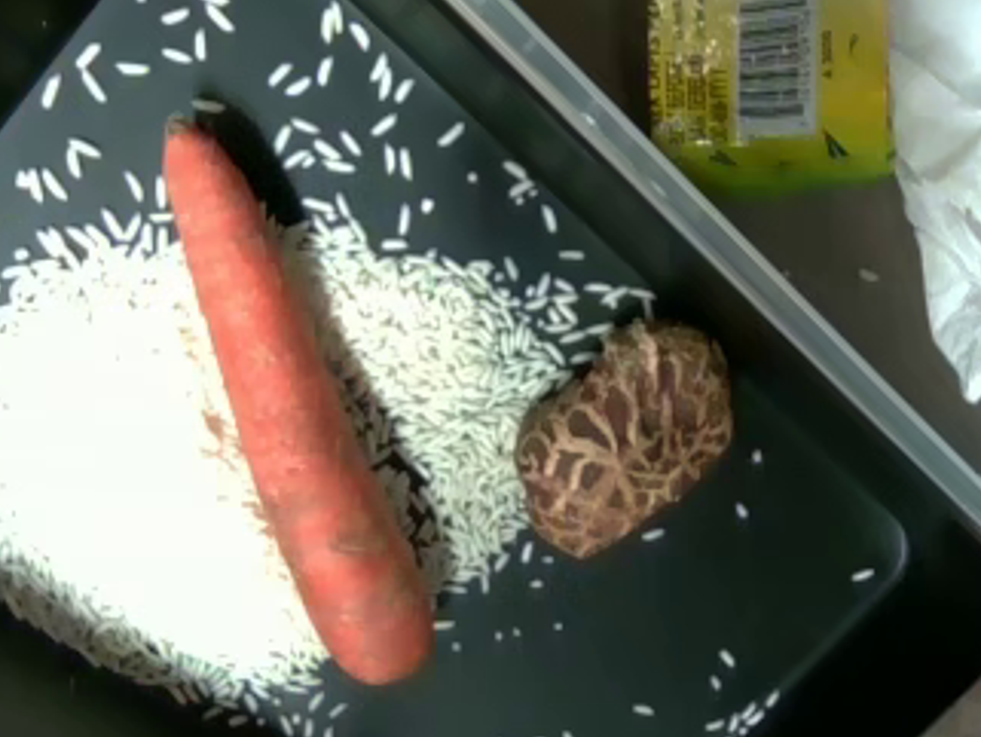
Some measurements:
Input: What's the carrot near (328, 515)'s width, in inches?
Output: 0.9 in
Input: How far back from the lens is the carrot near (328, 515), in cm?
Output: 22.6 cm
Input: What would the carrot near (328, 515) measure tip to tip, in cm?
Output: 13.2 cm
